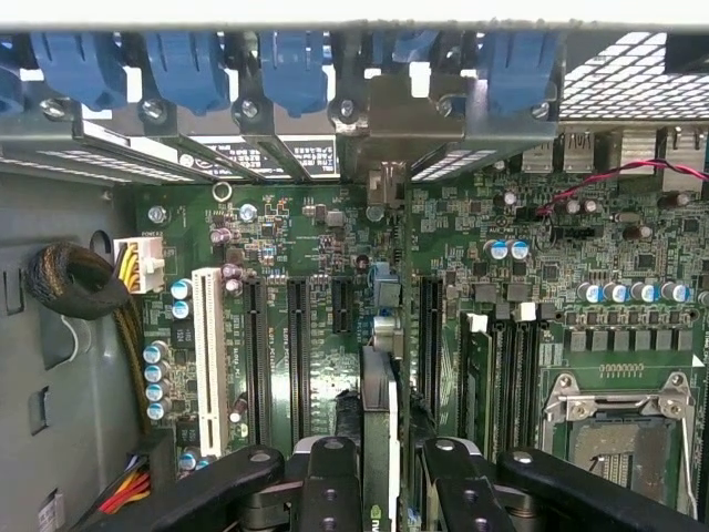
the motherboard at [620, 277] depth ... 20.6 cm
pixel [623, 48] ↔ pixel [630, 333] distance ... 15.4 cm
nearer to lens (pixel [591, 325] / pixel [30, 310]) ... pixel [30, 310]
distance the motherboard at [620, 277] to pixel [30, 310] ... 24.4 cm
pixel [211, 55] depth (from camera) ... 7.8 cm
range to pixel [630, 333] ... 20.7 cm
